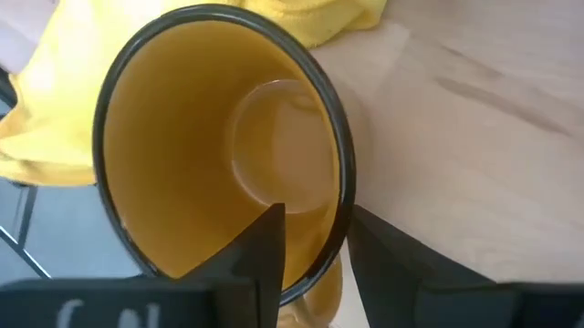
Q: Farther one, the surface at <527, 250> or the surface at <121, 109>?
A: The surface at <527, 250>, I'd say.
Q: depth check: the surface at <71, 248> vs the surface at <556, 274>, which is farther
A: The farther one is the surface at <71, 248>.
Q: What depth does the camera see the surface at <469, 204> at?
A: It's roughly 15.8 centimeters from the lens.
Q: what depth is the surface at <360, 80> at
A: About 17.0 centimeters.
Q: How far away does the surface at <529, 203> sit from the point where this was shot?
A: Around 14.8 centimeters.
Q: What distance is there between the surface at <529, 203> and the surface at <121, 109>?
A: 19.5 centimeters
